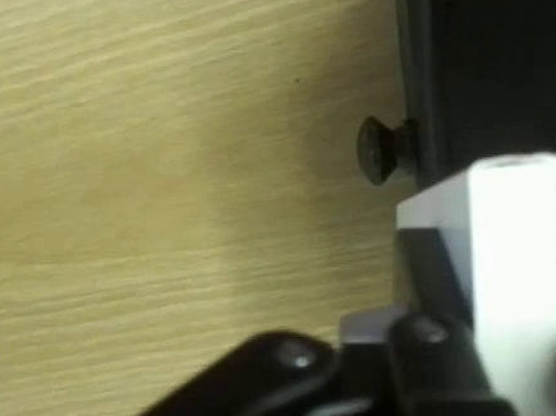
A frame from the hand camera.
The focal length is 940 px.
Input: At what distance from the camera does the spot at pixel (465, 3) appear? Use cm.
Output: 32.7 cm
Input: What is the depth value of the spot at pixel (208, 112)? Use cm.
Output: 35.5 cm
Input: Please compute the straight-line distance between the spot at pixel (359, 148) and the spot at pixel (13, 100). Use cm.
Output: 13.3 cm
Input: Estimate the distance from the camera to the spot at pixel (476, 160). Use cm.
Output: 35.0 cm
Input: Can you measure the spot at pixel (499, 124) to the spot at pixel (476, 160)? Use cm.
Output: 1.6 cm
Input: If I'm looking through this camera, how far away is the spot at pixel (499, 124)? Use cm.
Output: 34.4 cm
Input: What's the distance from my viewpoint to the spot at pixel (359, 148)? Use cm.
Output: 34.9 cm
Input: Tell me the distance from the viewpoint to the spot at pixel (196, 254). Use cm.
Output: 38.0 cm
